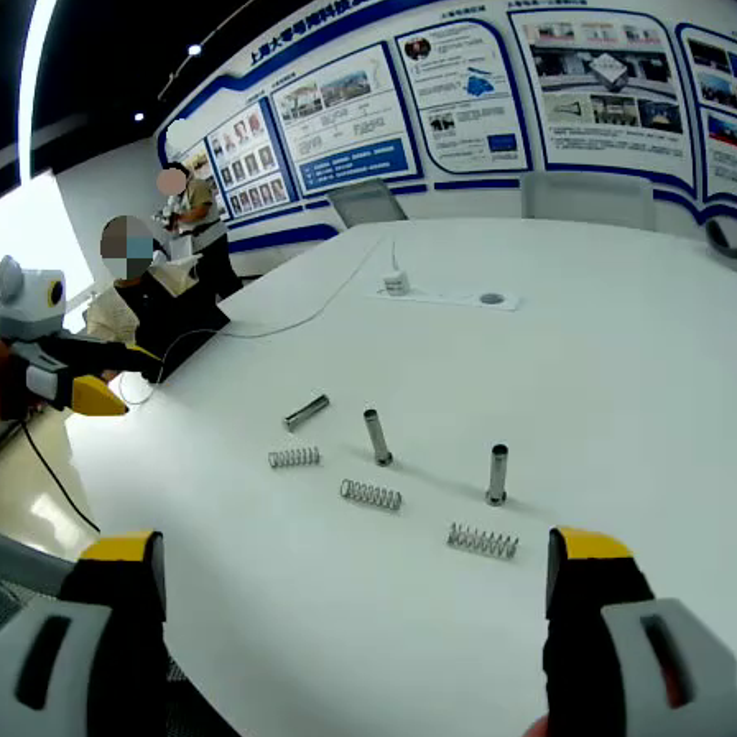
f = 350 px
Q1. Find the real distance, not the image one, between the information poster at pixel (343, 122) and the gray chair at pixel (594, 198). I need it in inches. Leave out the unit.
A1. 80

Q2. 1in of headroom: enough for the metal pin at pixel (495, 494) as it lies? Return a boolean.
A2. false

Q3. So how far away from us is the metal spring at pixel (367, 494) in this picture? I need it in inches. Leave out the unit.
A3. 11

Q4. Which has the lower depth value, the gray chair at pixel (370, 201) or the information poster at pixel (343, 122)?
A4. gray chair

